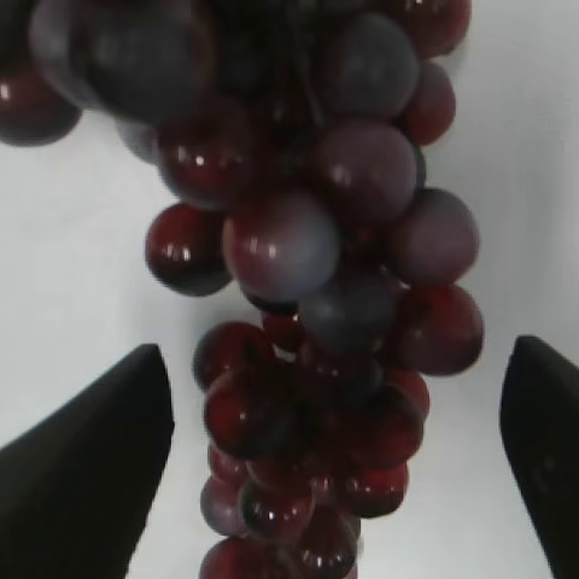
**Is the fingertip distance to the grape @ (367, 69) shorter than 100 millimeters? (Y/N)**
Y

